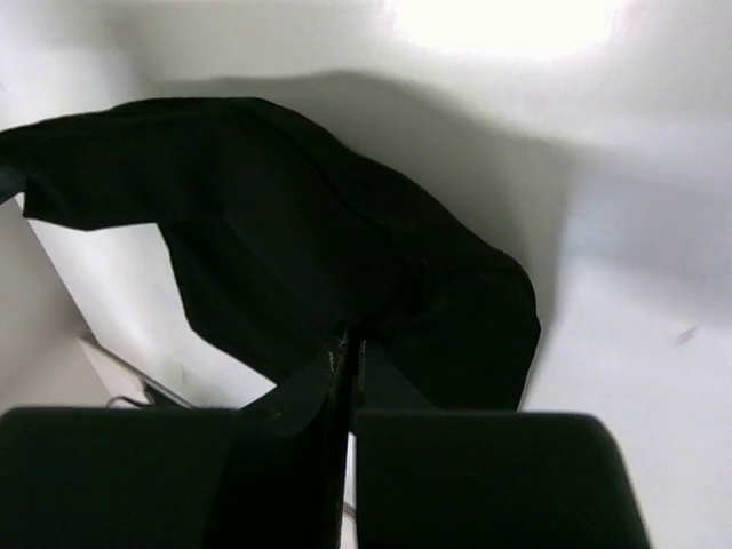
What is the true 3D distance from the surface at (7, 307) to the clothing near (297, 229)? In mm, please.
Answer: Around 715 millimetres
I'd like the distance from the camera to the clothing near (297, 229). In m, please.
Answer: Around 0.199 metres
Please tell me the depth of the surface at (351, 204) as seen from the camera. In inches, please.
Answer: Around 7.8 inches
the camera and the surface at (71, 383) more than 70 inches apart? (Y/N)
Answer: N
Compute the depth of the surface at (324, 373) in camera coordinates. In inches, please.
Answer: Around 3.9 inches
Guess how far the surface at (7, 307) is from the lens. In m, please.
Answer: Around 0.676 metres
